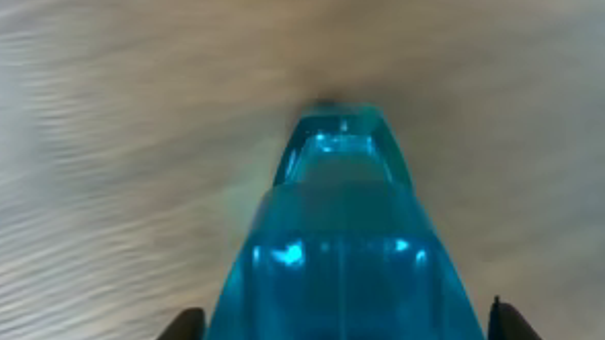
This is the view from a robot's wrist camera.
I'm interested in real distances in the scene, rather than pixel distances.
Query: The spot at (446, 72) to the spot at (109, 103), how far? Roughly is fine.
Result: 10 centimetres.
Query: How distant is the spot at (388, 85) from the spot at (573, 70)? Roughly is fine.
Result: 6 centimetres.
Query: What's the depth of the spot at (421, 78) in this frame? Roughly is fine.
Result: 20 centimetres.
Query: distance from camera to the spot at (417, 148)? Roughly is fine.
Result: 20 centimetres.
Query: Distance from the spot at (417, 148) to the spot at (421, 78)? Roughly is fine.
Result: 2 centimetres.
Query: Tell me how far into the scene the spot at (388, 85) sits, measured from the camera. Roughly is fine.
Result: 20 centimetres.
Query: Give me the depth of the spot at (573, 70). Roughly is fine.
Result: 20 centimetres.
